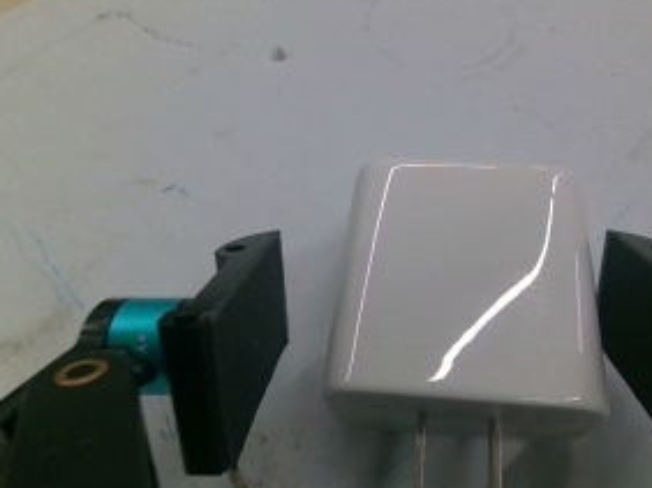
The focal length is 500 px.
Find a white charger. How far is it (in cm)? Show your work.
Location: (468, 345)
Edge pixels: (333, 334), (599, 345)
Size in pixels = √((599 − 333)² + (345 − 334)²) = 266 px
Physical size ≈ 4.4 cm
Depth = focal length × physical size / size in pixels = 500 × 4.4 / 266 = 8.3 cm
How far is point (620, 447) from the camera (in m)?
0.100
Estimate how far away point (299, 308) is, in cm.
11.7
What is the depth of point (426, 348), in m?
0.083
